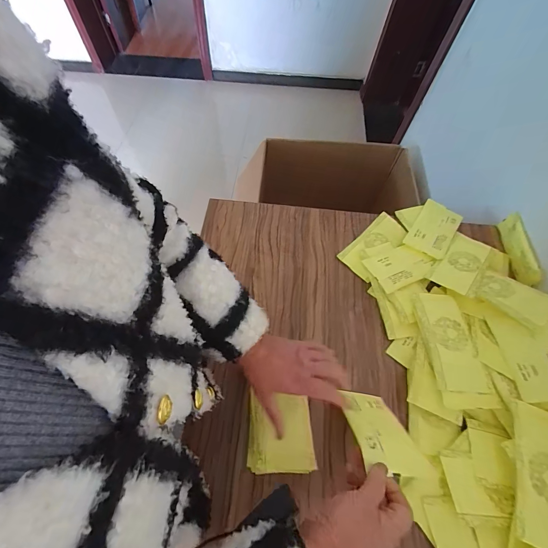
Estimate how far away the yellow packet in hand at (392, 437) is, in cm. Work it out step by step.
Opposite edges: (344, 391), (410, 478)
True size ≈ 16.1 cm
Apparent size = √((410 - 344)² + (478 - 391)²) = 109 px
Focal length ≈ 300 px
Distance = focal length · true size / apparent size = 300 · 16.1 / 109 = 44.3 cm
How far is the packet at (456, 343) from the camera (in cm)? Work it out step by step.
Opposite edges: (431, 293), (468, 394)
True size ≈ 19.6 cm
Apparent size = √((468 - 431)² + (394 - 293)²) = 108 px
Distance = focal length · true size / apparent size = 300 · 19.6 / 108 = 54.4 cm
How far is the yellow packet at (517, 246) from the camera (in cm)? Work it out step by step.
Opposite edges: (507, 216), (536, 287)
True size ≈ 17.3 cm
Apparent size = √((536 - 507)² + (287 - 216)²) = 77 px
Distance = focal length · true size / apparent size = 300 · 17.3 / 77 = 67.4 cm
